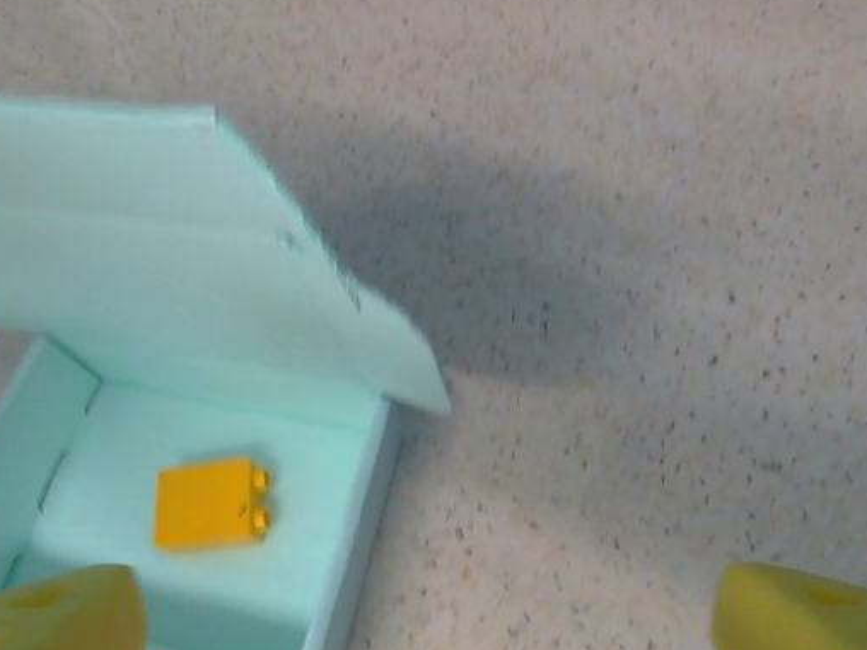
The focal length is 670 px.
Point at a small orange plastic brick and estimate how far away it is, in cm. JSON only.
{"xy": [212, 502], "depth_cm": 25.7}
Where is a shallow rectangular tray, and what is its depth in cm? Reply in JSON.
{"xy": [338, 591], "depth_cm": 21.3}
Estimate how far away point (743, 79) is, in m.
0.339
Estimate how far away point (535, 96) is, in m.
0.355
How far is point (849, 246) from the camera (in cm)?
28.8
